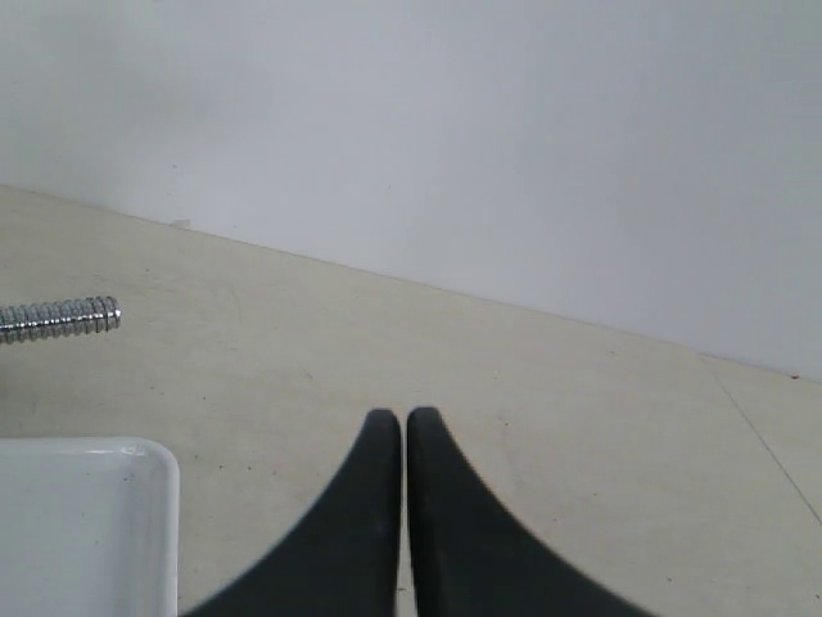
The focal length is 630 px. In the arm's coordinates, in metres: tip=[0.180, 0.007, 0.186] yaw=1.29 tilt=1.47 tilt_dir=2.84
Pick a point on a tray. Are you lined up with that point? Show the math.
Tray: at (90, 516)
Going straight down, the gripper lands: below the picture
Offset right in the picture ≈ -0.119 m
Offset up in the picture ≈ 0.157 m
Picture right, in the arm's axes = (cos(yaw), sin(yaw)) = (cos(1.29), sin(1.29)) = (0.277, 0.961)
Picture up, in the arm's axes = (-sin(yaw), cos(yaw)) = (-0.961, 0.277)
Move = offset right × picture right + offset up × picture up = -0.119 × (0.277, 0.961) + 0.157 × (-0.961, 0.277) = (-0.184, -0.071) m
New position = tip + move = (0.180, 0.007) + (-0.184, -0.071) = (-0.004, -0.064) m
Length of the move = √((-0.184)² + (-0.071)²) = 0.197 m
Lined up (within 0.02 m)? 0.197 ≥ 0.02, so no
